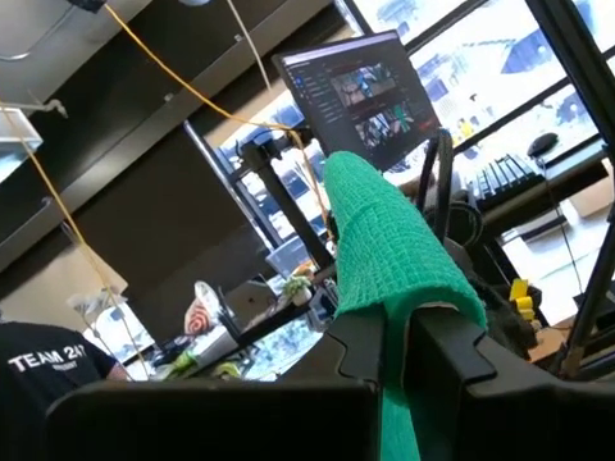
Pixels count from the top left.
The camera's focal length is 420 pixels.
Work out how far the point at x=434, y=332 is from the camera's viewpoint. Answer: 0.07 metres
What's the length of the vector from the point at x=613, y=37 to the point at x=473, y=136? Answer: 1.20 metres
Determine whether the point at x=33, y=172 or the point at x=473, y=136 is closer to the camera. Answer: the point at x=473, y=136
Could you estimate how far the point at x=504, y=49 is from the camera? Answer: 3.09 metres
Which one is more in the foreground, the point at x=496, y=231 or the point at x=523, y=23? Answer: the point at x=496, y=231
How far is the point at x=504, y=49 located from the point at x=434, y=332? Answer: 3.67 metres
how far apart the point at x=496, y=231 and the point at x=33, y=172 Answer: 4.19 metres
